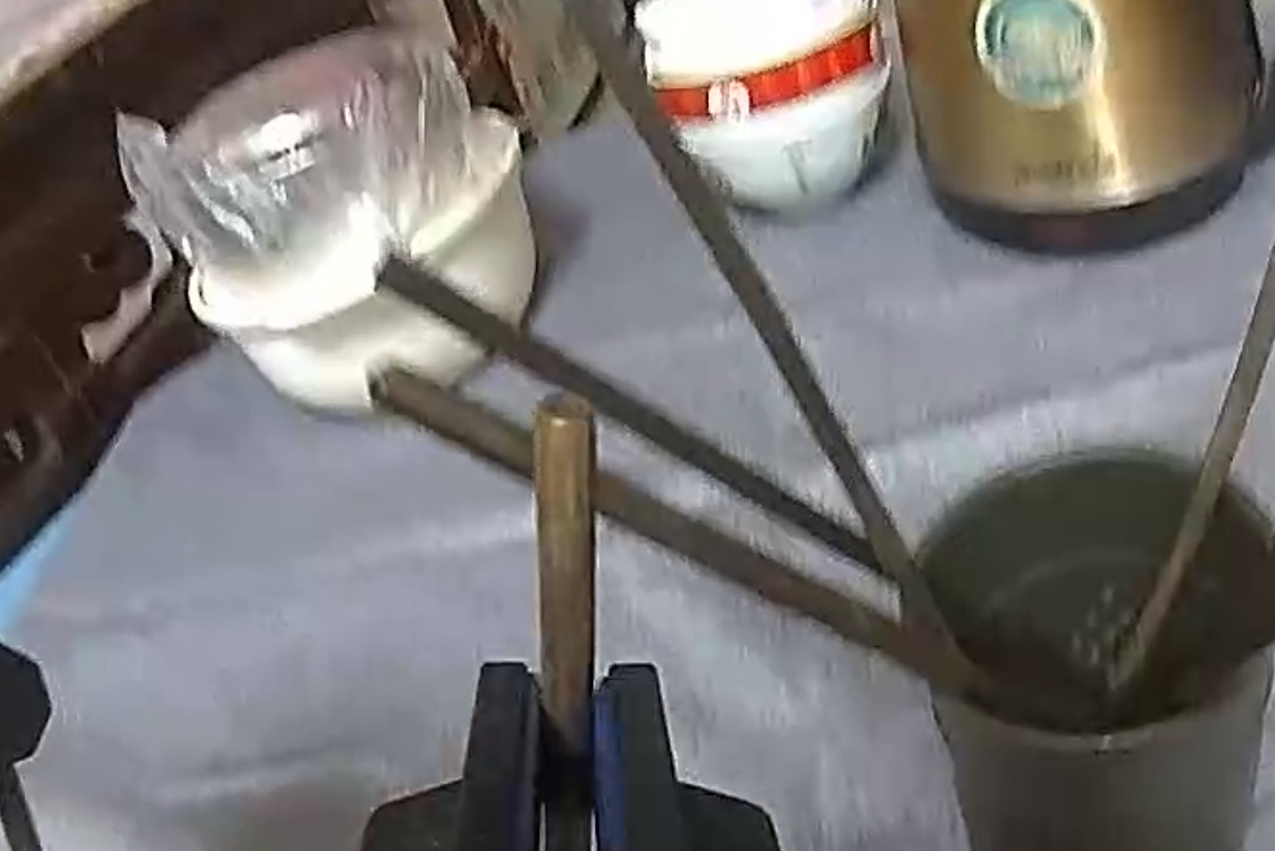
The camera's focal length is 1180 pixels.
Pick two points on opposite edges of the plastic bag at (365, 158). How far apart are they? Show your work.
True size ≈ 16.5 cm
Endpoints: (164, 235), (486, 113)
Size in the image = √((486 - 164)² + (235 - 113)²) = 344 px
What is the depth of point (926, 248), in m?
0.51
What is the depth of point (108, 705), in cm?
46.7
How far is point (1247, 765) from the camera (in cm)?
21.3
